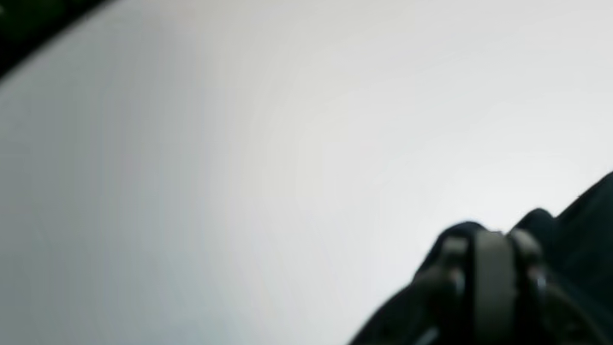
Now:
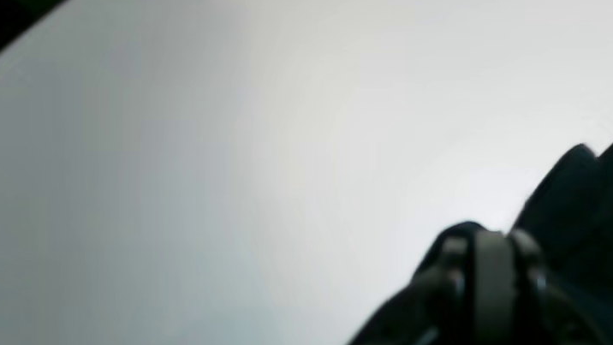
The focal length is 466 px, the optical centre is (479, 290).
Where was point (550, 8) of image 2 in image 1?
[522, 68]
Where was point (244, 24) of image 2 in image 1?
[214, 87]
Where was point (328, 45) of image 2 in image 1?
[299, 108]
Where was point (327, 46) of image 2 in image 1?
[298, 109]
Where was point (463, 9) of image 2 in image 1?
[436, 70]
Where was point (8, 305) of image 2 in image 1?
out of view
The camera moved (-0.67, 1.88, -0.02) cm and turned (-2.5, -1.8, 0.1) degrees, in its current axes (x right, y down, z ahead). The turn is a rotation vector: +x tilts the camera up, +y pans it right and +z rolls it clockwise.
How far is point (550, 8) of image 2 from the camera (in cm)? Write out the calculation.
In image 1: (522, 68)
Lens distortion: small
With the camera's turn undone = (522, 68) rotated by (2.5, 1.8, -0.1) degrees = (538, 42)
Shift in y = 42 - 8 = 34 px
Pixels from centre = 42 - 290 = -248 px
Depth = (focal length · move down - pixels from centre · move ahead) / shift = (466 · 1.88 - (-248) · (-0.02)) / 34 = (876.08 - 4.96) / 34 = 871.12 / 34 = 25.6 cm
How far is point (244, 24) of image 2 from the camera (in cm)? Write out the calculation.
In image 1: (214, 87)
Lens distortion: small
With the camera's turn undone = (214, 87) rotated by (2.5, 1.8, -0.1) degrees = (228, 67)
Shift in y = 67 - 24 = 43 px
Pixels from centre = 67 - 290 = -223 px
Depth = (focal length · move down - pixels from centre · move ahead) / shift = (466 · 1.88 - (-223) · (-0.02)) / 43 = (876.08 - 4.46) / 43 = 871.62 / 43 = 20.3 cm
